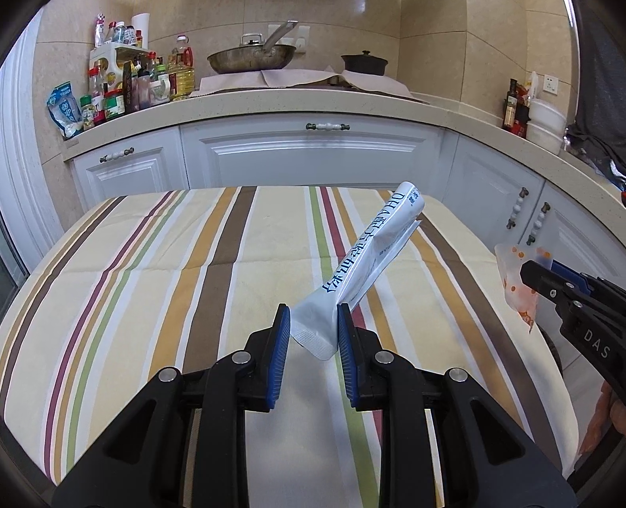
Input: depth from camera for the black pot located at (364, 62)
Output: 69 cm
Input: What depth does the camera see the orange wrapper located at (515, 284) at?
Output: 14 cm
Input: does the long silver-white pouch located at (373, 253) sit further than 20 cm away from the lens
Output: no
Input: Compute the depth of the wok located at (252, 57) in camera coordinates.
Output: 56 cm
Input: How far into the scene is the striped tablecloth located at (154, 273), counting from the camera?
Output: 25 cm
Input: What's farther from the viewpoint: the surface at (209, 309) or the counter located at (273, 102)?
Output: the counter located at (273, 102)
